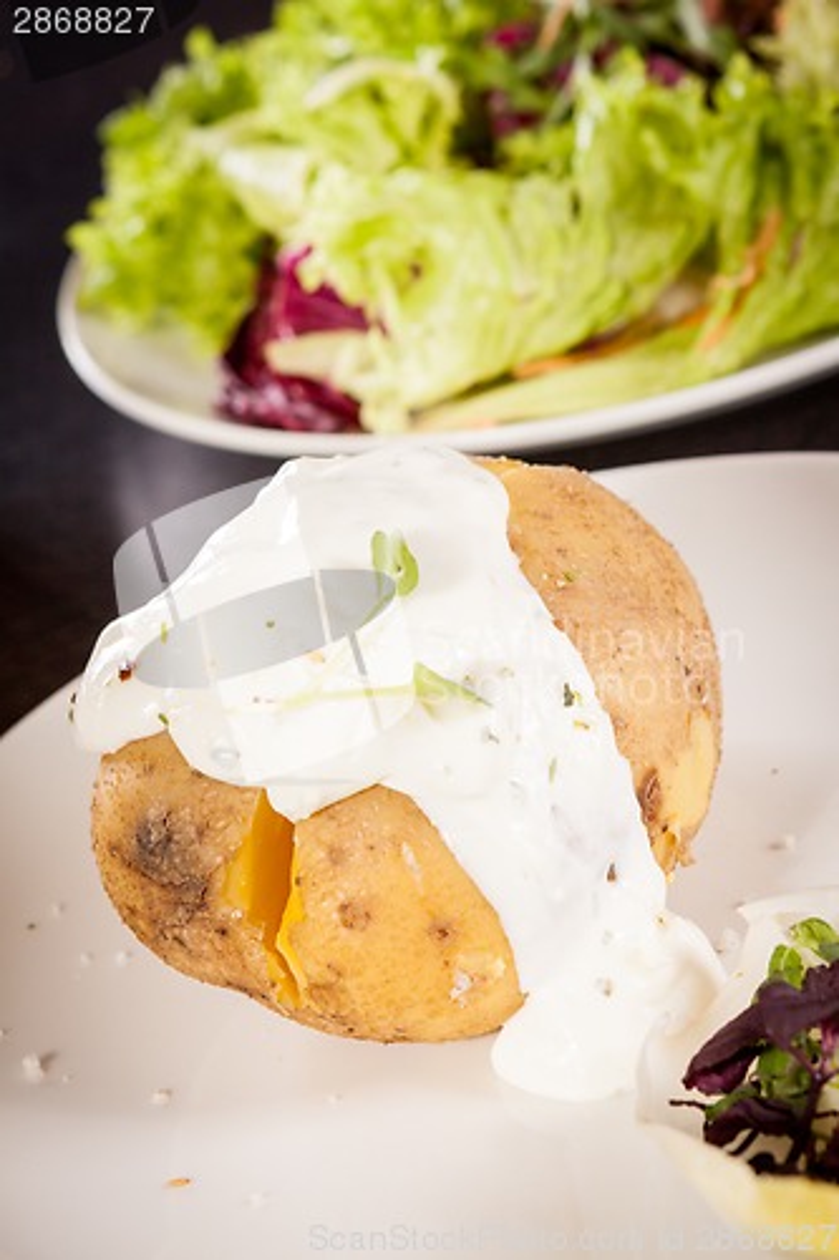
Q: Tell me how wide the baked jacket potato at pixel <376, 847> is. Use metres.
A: 0.064 m.
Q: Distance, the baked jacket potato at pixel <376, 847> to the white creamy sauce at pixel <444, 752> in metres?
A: 0.017 m.
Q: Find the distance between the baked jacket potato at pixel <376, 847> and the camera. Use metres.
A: 0.403 m.
